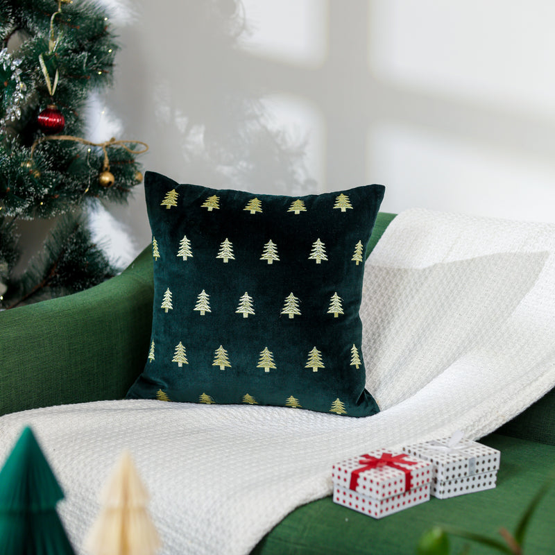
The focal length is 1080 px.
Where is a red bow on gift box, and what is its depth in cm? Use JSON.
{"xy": [383, 463], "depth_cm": 157.9}
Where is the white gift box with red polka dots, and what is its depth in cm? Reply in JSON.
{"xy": [381, 483], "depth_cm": 150.7}
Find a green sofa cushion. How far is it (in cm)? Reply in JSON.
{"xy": [259, 297], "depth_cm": 199.4}
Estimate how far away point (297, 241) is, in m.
2.01
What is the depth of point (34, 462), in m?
1.17
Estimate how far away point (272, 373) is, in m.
1.99
